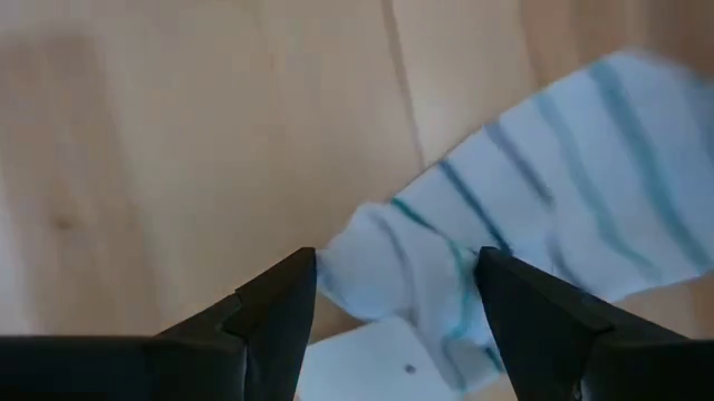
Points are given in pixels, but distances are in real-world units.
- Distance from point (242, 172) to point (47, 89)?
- 0.068 metres.
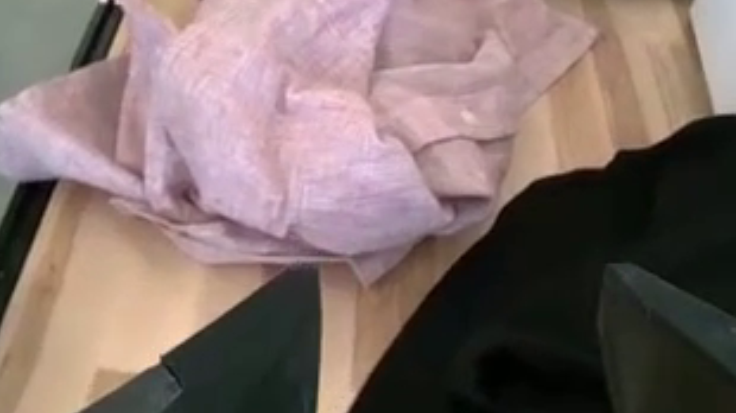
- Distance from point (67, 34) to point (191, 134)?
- 1.548 metres.
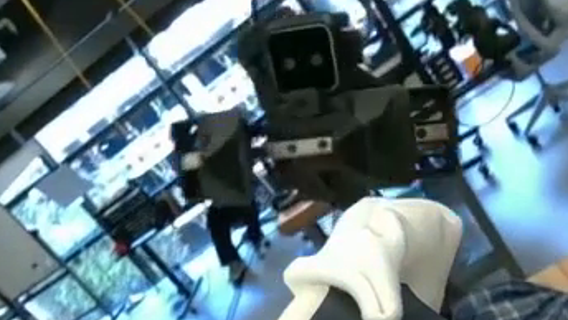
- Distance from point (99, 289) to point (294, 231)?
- 3.565 metres.
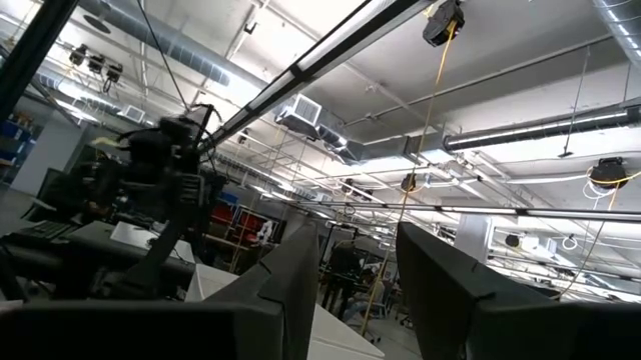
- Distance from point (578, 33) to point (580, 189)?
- 2.449 metres.
